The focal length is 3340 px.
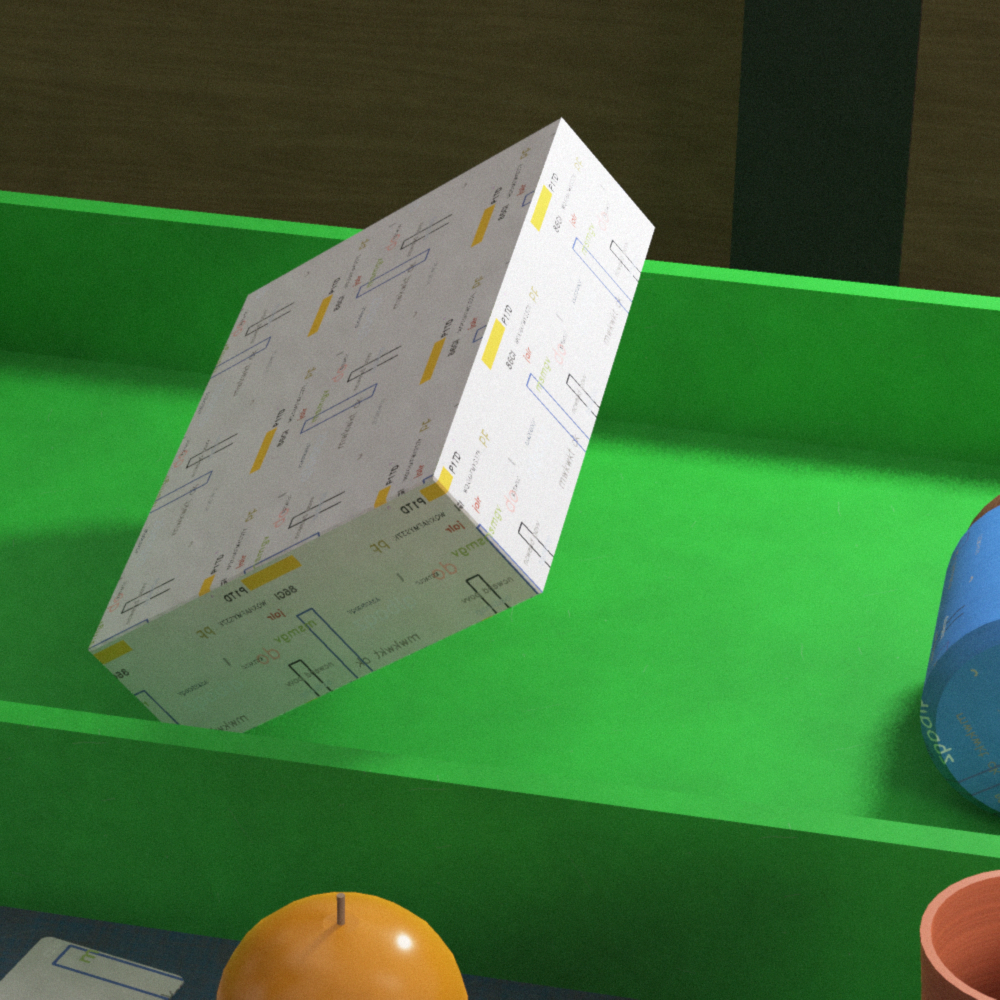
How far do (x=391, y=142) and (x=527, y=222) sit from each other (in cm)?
249.8

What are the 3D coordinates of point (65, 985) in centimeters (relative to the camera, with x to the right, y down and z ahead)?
(-14.2, 15.9, 109.2)

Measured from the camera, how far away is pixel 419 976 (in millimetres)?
1000

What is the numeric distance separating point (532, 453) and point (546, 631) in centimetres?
16.6

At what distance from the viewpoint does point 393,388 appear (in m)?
1.157

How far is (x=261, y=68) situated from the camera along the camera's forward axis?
364.8 cm

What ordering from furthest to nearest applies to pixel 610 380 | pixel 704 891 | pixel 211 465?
pixel 610 380, pixel 211 465, pixel 704 891

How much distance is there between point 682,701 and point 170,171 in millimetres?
2557

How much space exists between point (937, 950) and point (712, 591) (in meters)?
0.364

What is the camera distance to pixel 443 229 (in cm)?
123.5

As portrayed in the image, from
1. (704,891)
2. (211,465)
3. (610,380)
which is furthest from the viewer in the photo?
(610,380)

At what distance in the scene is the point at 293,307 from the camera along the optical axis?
4.201 feet

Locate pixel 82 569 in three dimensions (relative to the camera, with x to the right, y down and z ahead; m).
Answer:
(-0.165, 0.027, 1.320)

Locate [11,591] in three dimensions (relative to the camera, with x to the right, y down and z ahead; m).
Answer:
(-0.191, 0.036, 1.304)

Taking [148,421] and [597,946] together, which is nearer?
[597,946]

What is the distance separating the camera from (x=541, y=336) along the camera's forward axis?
3.830 ft

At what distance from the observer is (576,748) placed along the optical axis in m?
1.215

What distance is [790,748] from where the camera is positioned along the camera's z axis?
121.8 cm

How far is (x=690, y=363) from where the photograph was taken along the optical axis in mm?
1415

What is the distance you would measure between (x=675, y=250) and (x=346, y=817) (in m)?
2.635

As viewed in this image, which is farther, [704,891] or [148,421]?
[148,421]

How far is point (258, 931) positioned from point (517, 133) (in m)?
2.679
